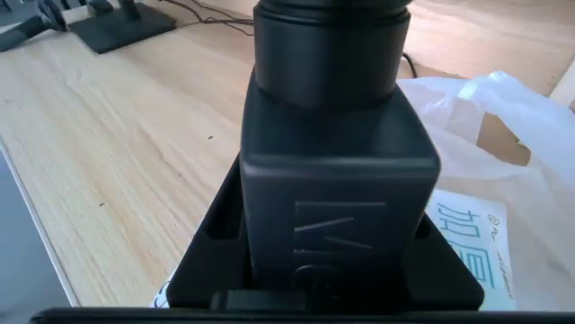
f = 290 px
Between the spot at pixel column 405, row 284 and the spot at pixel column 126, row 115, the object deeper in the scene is the spot at pixel column 126, row 115.
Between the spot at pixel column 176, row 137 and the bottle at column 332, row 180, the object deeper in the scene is the spot at pixel column 176, row 137.
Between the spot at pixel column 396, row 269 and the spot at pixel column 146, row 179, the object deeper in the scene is the spot at pixel column 146, row 179.
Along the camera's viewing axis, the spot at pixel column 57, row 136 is 36.0 centimeters out.
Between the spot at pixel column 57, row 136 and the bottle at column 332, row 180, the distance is 42.6 centimeters.
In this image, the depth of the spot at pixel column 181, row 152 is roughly 33.4 centimeters.
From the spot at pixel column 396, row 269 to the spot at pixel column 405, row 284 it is 0.4 centimeters.
